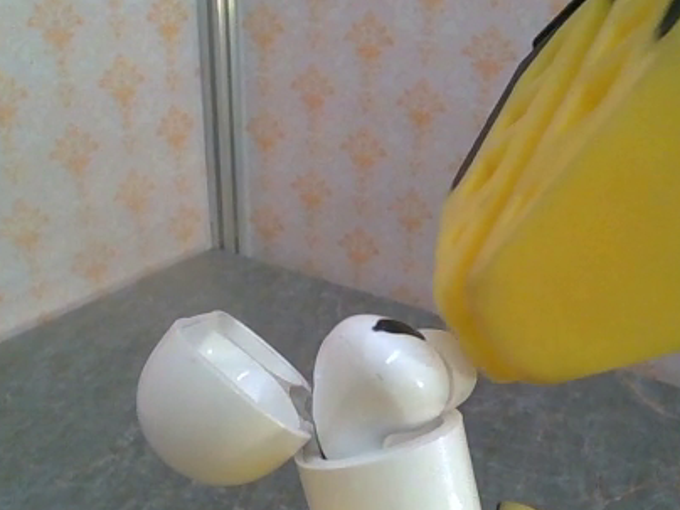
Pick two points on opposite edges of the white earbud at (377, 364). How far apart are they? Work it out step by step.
Actual span ≈ 1.5 cm
Edge pixels: (358, 316), (406, 434)
Apparent span = sqrt((406 - 358)^2 + (434 - 316)^2) = 127 px
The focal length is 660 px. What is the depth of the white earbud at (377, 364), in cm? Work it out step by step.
Distance = focal length * actual span / apparent span = 660 * 1.5 / 127 = 7.8 cm
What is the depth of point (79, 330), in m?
0.674
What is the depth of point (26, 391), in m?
0.577
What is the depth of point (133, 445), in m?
0.525
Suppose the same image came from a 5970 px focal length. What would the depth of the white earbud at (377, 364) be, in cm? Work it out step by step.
Distance = focal length * actual span / apparent span = 5970 * 1.5 / 127 = 70.5 cm
